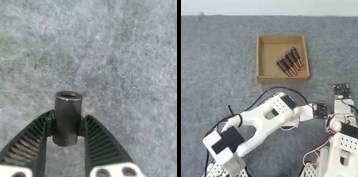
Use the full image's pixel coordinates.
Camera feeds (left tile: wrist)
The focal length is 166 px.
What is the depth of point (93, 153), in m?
0.088
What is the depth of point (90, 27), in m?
0.146
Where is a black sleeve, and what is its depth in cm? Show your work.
Location: (68, 110)
Edge pixels: (65, 146), (69, 91)
Size in the image = √((69 - 65)² + (146 - 91)²) = 55 px
True size ≈ 4.1 cm
Distance = focal length · true size / size in the image = 166 · 4.1 / 55 = 12.4 cm
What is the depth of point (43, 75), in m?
0.141
